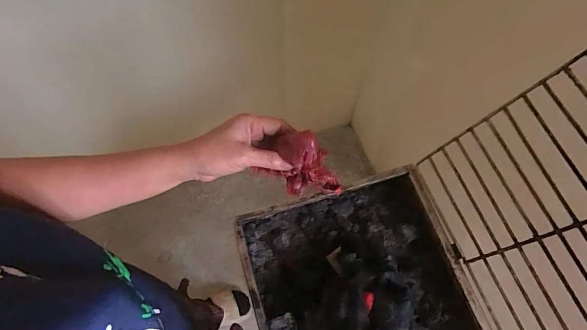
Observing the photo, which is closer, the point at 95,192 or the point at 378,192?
the point at 95,192

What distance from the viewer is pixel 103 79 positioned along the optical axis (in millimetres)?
1009

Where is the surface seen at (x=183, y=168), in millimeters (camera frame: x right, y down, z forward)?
(-113, 4, 367)

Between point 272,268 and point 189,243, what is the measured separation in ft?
3.109

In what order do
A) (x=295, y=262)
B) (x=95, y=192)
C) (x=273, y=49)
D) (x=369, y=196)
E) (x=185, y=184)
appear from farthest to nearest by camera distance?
1. (x=185, y=184)
2. (x=273, y=49)
3. (x=369, y=196)
4. (x=295, y=262)
5. (x=95, y=192)

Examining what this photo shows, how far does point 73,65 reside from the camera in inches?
37.66

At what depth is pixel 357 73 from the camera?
3.448ft

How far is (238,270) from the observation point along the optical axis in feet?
4.493

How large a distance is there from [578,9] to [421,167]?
54.8cm

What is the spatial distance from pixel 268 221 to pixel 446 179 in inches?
11.64

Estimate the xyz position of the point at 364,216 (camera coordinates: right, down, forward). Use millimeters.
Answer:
(121, 88, 610)

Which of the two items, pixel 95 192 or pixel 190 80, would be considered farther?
pixel 190 80

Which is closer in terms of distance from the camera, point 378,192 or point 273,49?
point 378,192

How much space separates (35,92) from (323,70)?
81.4 centimetres

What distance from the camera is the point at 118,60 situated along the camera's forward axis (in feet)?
3.149

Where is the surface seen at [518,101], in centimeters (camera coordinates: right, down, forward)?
(28.6, -8.1, 45.5)

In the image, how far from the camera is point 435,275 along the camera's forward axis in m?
0.570

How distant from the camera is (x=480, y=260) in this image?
504 mm

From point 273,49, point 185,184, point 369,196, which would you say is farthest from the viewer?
point 185,184

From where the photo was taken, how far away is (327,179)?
0.404 meters

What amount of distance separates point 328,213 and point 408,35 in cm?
55.6

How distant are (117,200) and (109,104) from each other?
826 mm

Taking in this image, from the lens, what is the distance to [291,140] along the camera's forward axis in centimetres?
37.5
